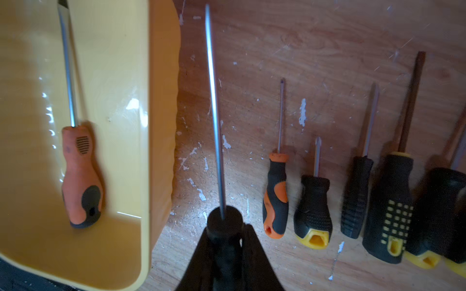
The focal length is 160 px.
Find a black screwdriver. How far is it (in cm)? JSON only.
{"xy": [390, 202], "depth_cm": 14.6}
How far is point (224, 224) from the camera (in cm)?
7.5
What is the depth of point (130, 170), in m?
0.17
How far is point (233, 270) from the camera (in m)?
0.07
